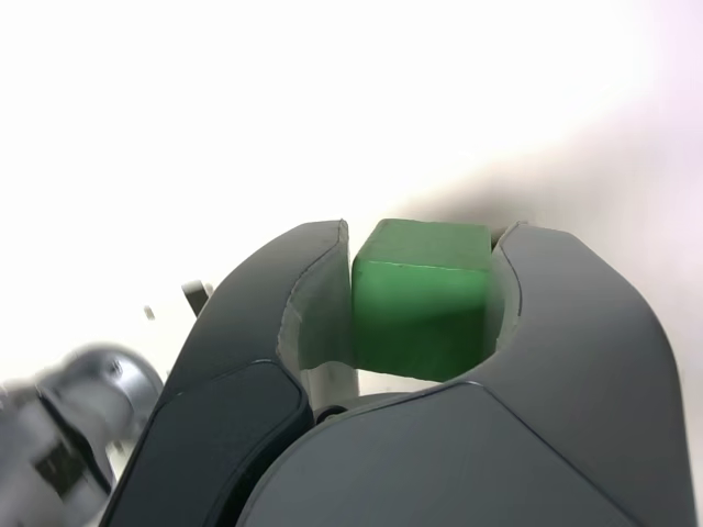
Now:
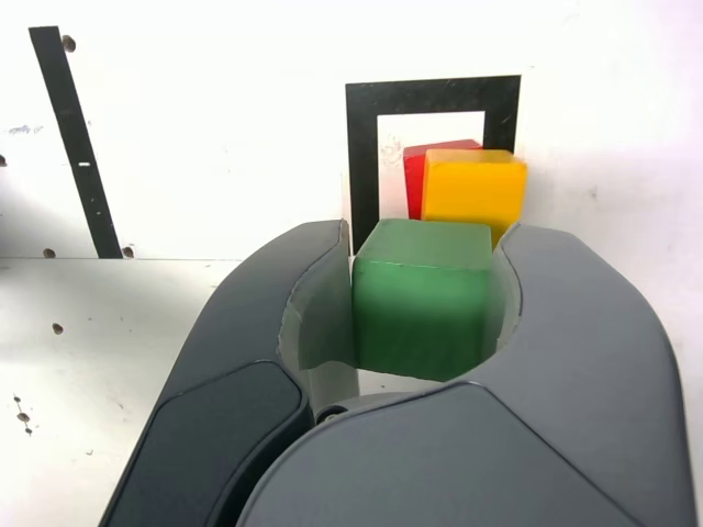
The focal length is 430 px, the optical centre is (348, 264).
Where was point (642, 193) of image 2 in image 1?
[647, 271]
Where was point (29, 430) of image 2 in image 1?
out of view
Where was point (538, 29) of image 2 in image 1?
[531, 190]
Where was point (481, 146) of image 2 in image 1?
hidden
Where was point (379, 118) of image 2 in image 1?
hidden
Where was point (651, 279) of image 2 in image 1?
[680, 326]
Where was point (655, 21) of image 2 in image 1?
[609, 165]
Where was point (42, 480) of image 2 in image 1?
out of view
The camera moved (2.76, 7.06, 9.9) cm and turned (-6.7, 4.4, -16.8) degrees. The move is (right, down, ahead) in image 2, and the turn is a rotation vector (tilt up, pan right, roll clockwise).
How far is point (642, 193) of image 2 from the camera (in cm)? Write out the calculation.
In image 1: (647, 271)
Lens distortion: small
With the camera's turn undone = (647, 271) rotated by (6.7, -4.4, 16.8) degrees = (592, 299)
Parallax in y = 299 - 193 = 106 px
Pixels from centre = 299 - 264 = 35 px
Depth = (focal length * move down - pixels from centre * move ahead) / parallax = (430 * 7.06 - 35 * 9.9) / 106 = (3035.8 - 346.5) / 106 = 2689.3 / 106 = 25.4 cm
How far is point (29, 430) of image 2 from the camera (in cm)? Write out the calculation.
In image 1: out of view, so can't triangulate
Depth by eye ≈ 39.6 cm
